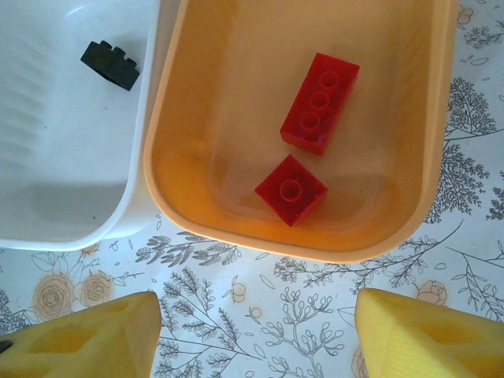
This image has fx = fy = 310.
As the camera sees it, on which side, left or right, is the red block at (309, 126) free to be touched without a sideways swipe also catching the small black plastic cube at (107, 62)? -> right
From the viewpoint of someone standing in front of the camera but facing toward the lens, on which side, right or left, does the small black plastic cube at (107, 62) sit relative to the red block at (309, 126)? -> right
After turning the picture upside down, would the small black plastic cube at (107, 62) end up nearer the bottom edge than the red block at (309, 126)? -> yes
